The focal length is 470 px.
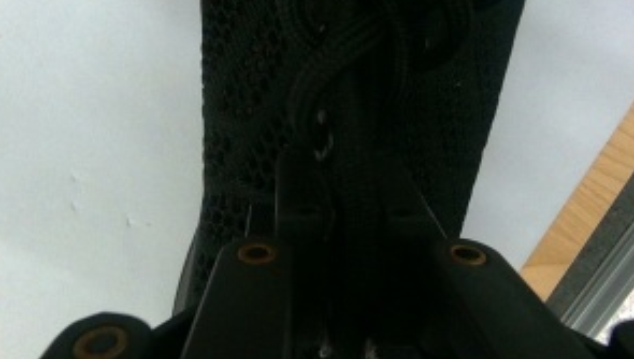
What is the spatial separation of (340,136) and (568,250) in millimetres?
175

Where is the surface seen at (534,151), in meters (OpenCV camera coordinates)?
(0.084, -0.011, 0.186)

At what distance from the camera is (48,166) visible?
15.8 cm

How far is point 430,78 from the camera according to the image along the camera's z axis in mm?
102

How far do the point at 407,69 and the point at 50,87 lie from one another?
0.122 meters

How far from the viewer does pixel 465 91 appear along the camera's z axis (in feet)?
0.354

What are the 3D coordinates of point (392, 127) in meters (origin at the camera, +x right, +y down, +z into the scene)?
(0.016, -0.011, 0.102)

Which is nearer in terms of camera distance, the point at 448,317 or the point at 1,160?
the point at 448,317

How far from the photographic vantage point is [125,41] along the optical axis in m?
0.151

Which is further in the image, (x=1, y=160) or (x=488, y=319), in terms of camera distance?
(x=1, y=160)

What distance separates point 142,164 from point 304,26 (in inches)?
3.76

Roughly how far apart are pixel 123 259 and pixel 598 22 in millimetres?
197

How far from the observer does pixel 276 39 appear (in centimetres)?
11.3

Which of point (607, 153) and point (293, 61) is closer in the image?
point (293, 61)

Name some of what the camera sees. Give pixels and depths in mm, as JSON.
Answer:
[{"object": "shoe", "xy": [252, 63], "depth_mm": 121}]

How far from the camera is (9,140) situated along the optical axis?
6.03 inches

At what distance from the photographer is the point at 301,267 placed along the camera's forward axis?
0.269ft

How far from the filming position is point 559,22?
0.174m
